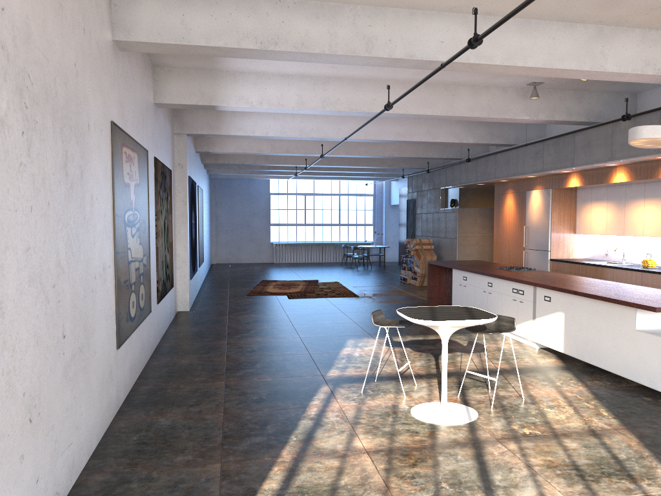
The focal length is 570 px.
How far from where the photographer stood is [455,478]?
399 centimetres

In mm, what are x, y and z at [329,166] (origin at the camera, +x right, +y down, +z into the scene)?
(-778, -2885, 17513)

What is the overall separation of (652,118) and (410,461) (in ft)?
20.7

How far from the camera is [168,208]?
9888 mm

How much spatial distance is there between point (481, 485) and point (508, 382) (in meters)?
2.65

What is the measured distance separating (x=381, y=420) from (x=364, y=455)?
0.78m

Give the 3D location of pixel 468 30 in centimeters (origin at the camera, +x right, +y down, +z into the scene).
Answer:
(120, -243, 604)

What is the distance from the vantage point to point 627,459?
4.31m

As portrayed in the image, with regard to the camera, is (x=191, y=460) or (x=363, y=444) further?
(x=363, y=444)

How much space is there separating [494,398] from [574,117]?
5.81 meters

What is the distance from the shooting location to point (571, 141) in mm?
9875

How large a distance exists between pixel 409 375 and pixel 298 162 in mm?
11629

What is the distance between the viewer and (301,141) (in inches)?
565

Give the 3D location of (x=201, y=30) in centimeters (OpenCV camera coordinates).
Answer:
(-148, -221, 548)

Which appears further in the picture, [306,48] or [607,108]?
[607,108]

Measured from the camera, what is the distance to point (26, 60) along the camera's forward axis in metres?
3.07

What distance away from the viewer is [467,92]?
30.0ft

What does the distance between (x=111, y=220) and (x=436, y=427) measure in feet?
11.3

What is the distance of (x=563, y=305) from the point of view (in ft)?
24.0

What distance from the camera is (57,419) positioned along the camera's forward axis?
355 cm

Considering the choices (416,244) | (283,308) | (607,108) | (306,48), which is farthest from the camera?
(416,244)

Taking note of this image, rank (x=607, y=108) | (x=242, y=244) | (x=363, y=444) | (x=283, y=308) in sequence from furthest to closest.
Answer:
(x=242, y=244) > (x=283, y=308) > (x=607, y=108) > (x=363, y=444)
